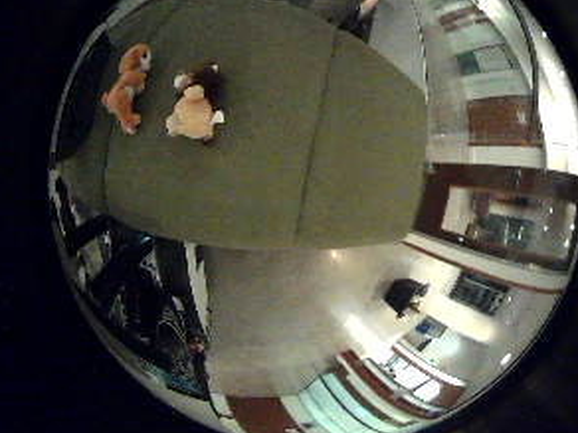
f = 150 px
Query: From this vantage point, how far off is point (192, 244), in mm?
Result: About 526 mm from the camera.
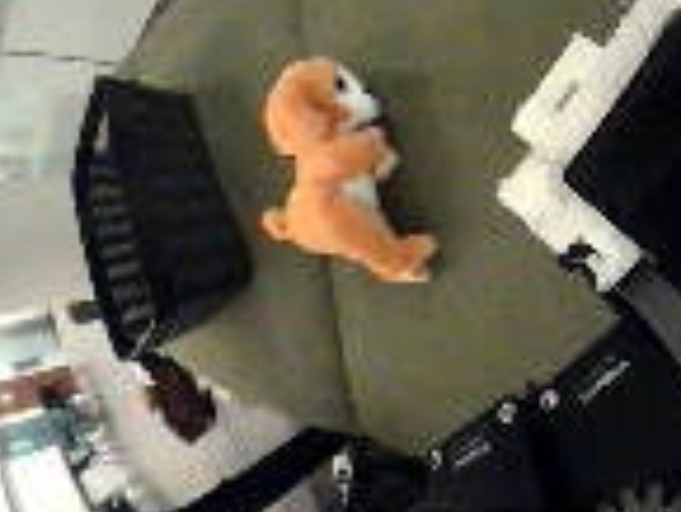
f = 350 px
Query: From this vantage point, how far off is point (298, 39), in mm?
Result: About 363 mm from the camera.
